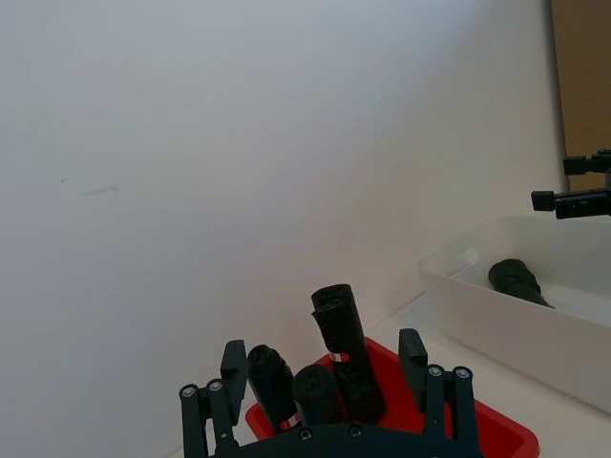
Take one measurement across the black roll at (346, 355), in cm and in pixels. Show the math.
Real span ≈ 4.0 cm
Edges: (332, 360), (367, 350)
Span in the image = √((367 - 332)² + (360 - 350)²) = 36 px
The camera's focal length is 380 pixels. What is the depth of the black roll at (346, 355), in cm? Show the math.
Depth = focal length · real span / span in the image = 380 · 4.0 / 36 = 42.2 cm
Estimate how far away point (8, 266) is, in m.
0.390
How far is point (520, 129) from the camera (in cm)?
71.8
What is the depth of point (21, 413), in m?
0.407
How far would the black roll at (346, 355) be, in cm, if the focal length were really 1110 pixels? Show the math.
Depth = focal length · real span / span in the image = 1110 · 4.0 / 36 = 123.3 cm
